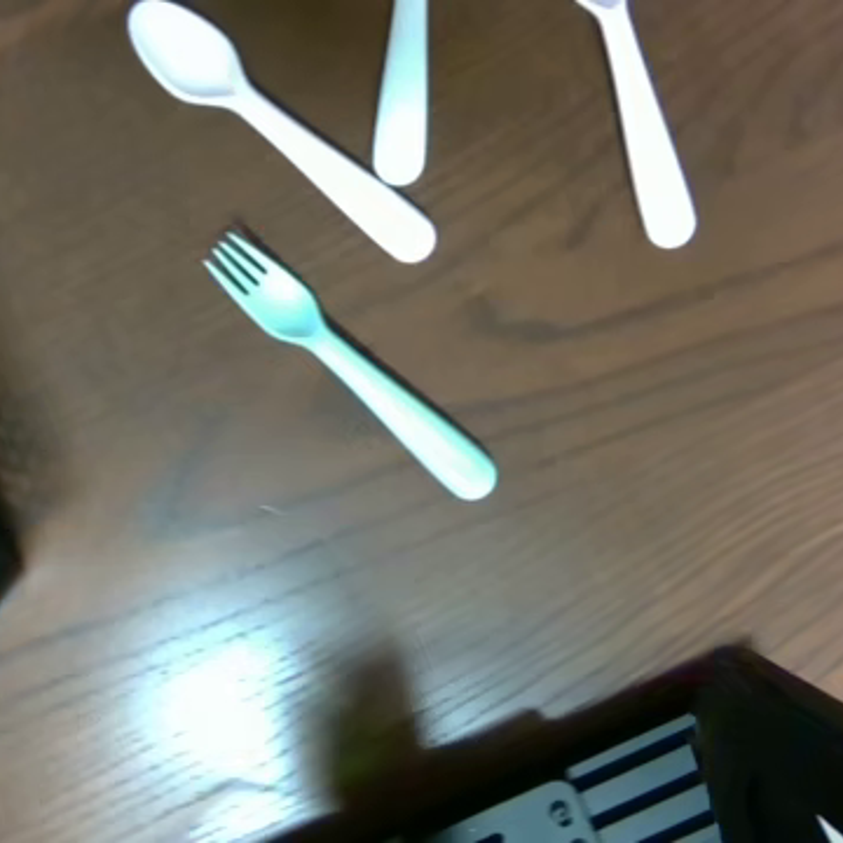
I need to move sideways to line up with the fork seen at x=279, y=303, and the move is 25 mm to the left.
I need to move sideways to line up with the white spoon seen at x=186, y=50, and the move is 64 mm to the left.
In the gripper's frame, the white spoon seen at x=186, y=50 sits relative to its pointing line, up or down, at 80 mm up.
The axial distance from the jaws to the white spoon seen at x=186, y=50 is 284 mm.
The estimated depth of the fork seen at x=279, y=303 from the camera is 332 mm.
